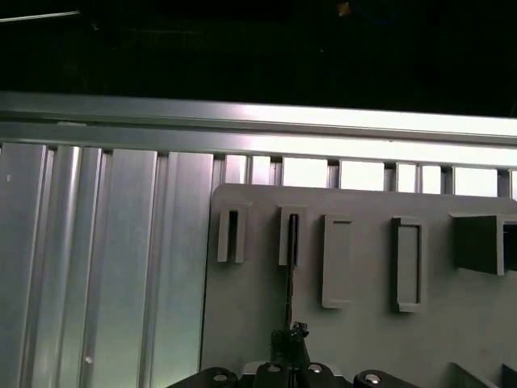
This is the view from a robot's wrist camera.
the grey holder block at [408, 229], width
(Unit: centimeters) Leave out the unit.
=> 2.0
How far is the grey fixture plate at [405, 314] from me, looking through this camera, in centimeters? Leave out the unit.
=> 20.8
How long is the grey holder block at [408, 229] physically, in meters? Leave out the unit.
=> 0.058
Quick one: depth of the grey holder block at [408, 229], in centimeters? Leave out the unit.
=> 20.2
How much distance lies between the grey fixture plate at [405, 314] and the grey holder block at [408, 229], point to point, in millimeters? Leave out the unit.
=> 56
